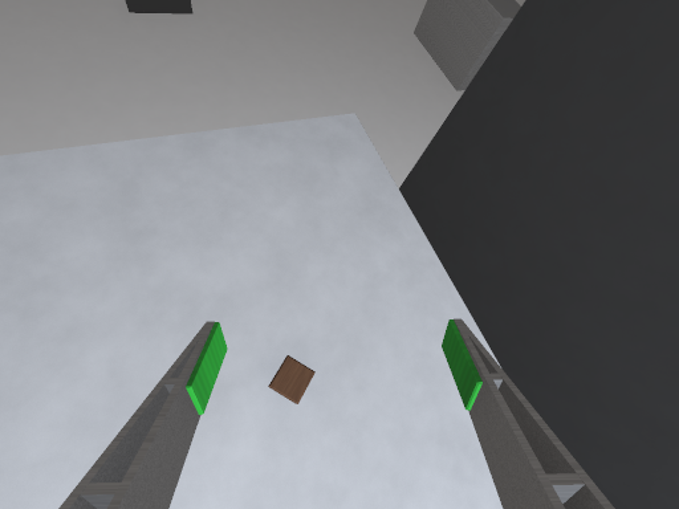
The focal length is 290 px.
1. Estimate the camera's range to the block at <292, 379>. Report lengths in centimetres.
approx. 28.4 cm
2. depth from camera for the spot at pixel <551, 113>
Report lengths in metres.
approx. 0.475 m
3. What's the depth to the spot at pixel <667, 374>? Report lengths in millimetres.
approx. 435 mm
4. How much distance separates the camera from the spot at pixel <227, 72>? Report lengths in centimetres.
approx. 140.6 cm
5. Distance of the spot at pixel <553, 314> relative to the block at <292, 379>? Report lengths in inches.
approx. 21.2 in
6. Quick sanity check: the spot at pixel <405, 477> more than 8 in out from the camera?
yes
